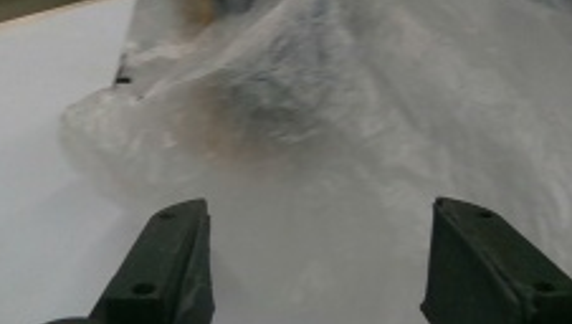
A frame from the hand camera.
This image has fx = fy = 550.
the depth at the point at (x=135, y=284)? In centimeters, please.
7.4 centimeters
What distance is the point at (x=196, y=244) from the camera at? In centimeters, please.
8.8 centimeters
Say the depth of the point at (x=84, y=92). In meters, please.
0.391 meters
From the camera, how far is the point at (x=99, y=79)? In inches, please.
16.0 inches
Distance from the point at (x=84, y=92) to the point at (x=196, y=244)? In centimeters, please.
33.5 centimeters
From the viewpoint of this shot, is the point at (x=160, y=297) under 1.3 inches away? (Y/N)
N
